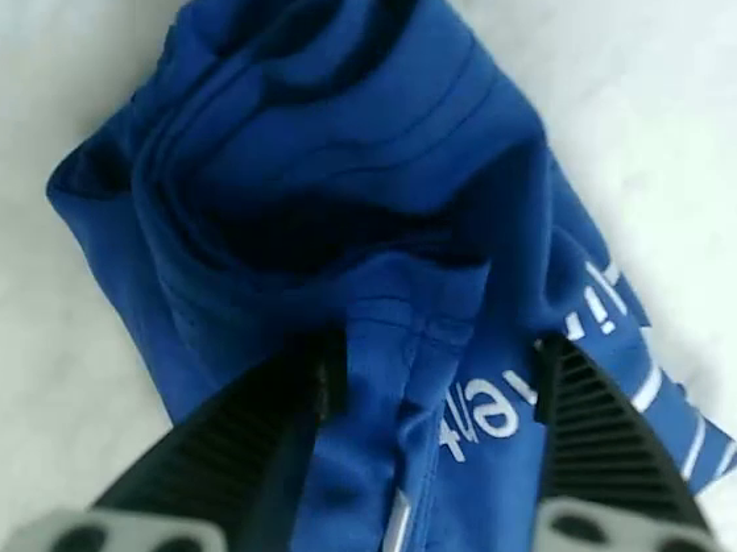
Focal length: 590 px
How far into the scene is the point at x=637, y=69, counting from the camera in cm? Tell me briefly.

Somewhere near 14 cm.

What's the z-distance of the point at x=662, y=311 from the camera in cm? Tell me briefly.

Around 16 cm.

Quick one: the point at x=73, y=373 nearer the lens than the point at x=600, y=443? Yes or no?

no

